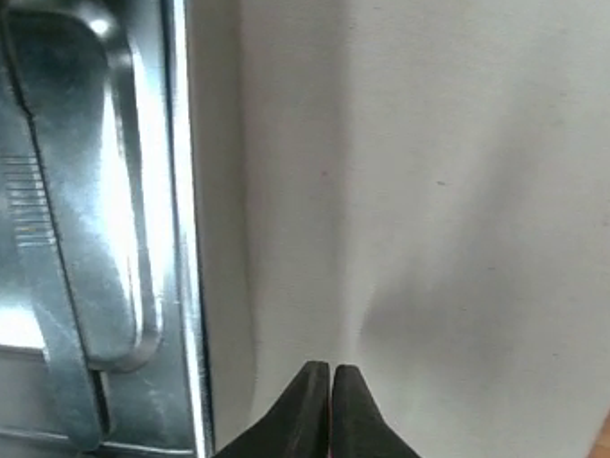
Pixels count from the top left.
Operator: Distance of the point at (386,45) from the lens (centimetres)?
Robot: about 14.4 cm
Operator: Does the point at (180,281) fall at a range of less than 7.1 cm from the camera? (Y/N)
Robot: N
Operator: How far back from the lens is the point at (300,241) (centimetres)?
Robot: about 16.2 cm
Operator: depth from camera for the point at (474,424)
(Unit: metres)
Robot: about 0.166 m
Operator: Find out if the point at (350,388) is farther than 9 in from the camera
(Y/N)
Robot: N
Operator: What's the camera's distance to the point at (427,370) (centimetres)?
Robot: about 16.5 cm
